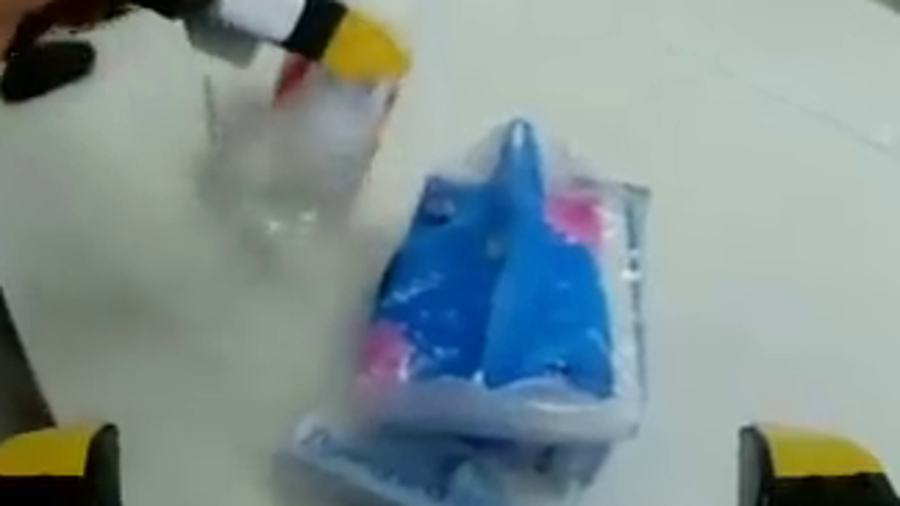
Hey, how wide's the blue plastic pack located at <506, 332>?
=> 10.7 cm
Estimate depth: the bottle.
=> It's roughly 26.2 cm from the lens.
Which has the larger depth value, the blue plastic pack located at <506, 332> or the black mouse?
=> My answer is the black mouse.
